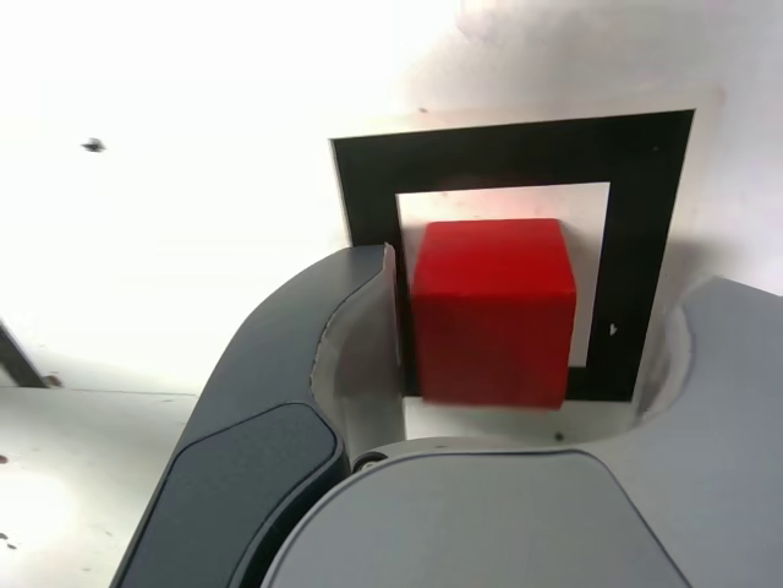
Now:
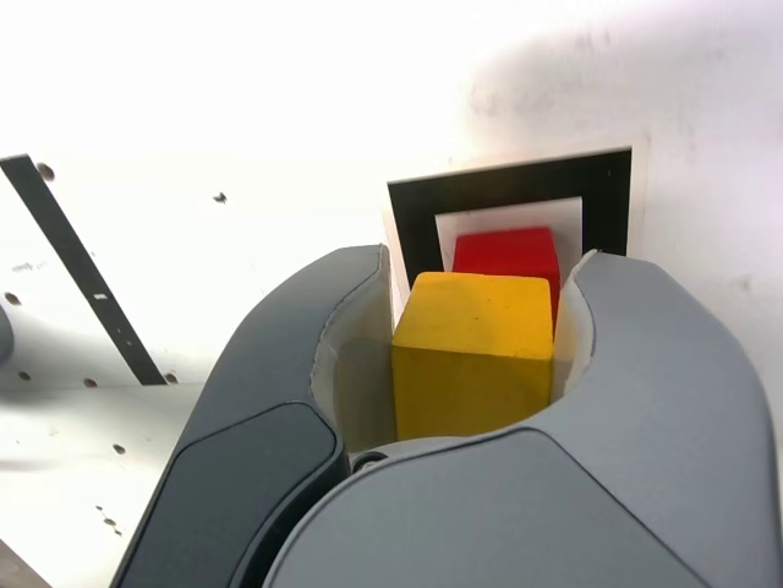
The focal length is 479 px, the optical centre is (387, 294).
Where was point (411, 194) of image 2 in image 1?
[366, 159]
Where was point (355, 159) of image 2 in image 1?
[284, 101]
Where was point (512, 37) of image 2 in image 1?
out of view
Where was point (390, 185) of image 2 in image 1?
[336, 144]
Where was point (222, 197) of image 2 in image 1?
[94, 145]
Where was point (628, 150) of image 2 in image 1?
[689, 111]
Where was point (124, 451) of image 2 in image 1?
[7, 461]
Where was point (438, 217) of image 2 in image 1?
[402, 197]
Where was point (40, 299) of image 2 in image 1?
out of view
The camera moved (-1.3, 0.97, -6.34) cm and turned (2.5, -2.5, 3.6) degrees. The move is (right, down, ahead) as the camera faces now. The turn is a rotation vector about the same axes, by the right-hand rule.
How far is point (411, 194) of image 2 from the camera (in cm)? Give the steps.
In image 1: (366, 159)
Lens distortion: small
Without the rotation = (366, 159) rotated by (-2.5, 2.5, -3.6) degrees = (379, 182)
Parallax in x = 379 - 411 = -32 px
Pixels from centre = 379 - 387 = -8 px
Depth = (focal length · move right - pixels from centre · move ahead) / parallax = (479 · (-1.3) - (-8) · (-6.34)) / (-32) = (-622.7 - 50.72) / (-32) = -673.42 / (-32) = 21.0 cm
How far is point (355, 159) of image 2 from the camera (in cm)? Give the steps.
In image 1: (284, 101)
Lens distortion: small
Without the rotation = (284, 101) rotated by (-2.5, 2.5, -3.6) degrees = (296, 132)
Parallax in x = 296 - 355 = -59 px
Pixels from centre = 296 - 387 = -91 px
Depth = (focal length · move right - pixels from centre · move ahead) / parallax = (479 · (-1.3) - (-91) · (-6.34)) / (-59) = (-622.7 - 576.94) / (-59) = -1199.64 / (-59) = 20.3 cm
